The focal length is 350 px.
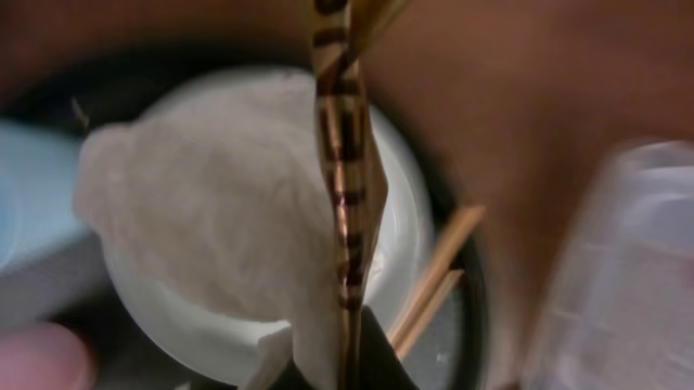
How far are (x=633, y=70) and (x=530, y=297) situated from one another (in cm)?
15.3

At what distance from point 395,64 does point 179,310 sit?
208 millimetres

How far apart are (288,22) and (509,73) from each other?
0.138 meters

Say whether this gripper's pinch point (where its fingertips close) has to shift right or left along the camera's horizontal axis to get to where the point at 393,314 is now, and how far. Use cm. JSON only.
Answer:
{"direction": "right", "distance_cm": 2.9}

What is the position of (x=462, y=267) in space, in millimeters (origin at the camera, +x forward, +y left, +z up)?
(213, -72, -44)

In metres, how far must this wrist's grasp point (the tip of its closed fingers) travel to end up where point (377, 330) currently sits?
0.021

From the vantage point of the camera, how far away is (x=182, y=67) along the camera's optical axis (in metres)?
0.207

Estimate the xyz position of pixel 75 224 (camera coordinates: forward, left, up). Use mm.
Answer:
(202, 156, -18)

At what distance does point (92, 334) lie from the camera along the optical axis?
0.777 ft

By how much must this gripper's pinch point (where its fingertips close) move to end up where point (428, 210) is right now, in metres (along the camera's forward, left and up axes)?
(0.107, -0.049, 0.025)

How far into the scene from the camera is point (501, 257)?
0.226 m

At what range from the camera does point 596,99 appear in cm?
21.4

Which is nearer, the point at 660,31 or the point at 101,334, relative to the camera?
the point at 660,31

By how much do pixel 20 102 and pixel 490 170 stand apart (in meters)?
0.286

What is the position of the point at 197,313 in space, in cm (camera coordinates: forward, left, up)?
(23.0, 9.6, -7.8)

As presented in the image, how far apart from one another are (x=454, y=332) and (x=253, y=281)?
0.134 m

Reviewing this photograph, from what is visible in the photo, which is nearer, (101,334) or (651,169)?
(651,169)

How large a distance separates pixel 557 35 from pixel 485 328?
0.608ft

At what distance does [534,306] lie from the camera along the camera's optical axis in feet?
0.747

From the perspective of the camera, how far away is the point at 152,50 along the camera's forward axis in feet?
0.654

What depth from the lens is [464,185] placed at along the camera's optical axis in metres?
0.221

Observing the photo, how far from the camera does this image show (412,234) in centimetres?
20.4

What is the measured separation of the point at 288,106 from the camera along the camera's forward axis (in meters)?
0.212

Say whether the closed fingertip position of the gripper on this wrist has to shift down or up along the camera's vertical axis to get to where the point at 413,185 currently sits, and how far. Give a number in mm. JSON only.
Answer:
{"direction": "up", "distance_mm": 40}
